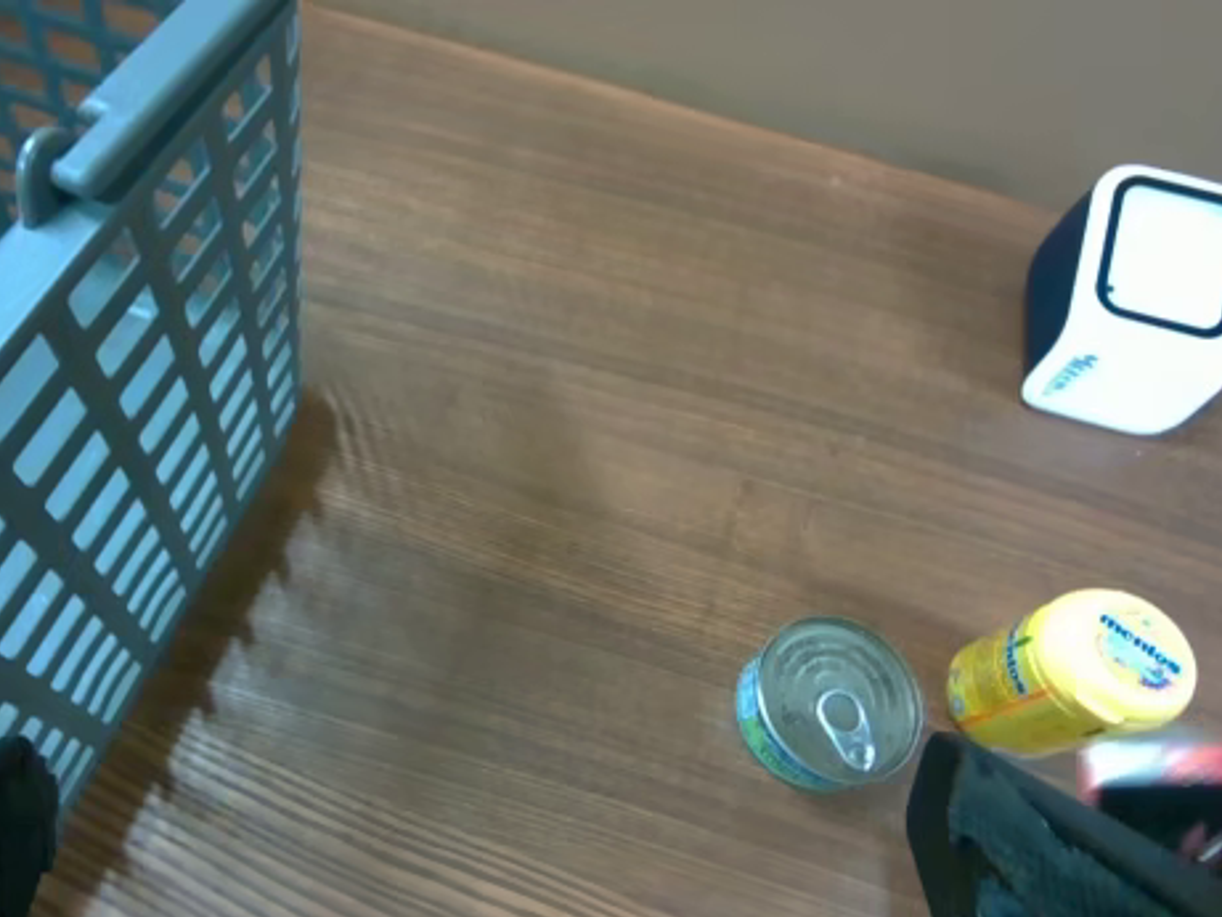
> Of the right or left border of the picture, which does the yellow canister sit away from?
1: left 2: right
1
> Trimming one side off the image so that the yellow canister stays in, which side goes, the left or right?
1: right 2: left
2
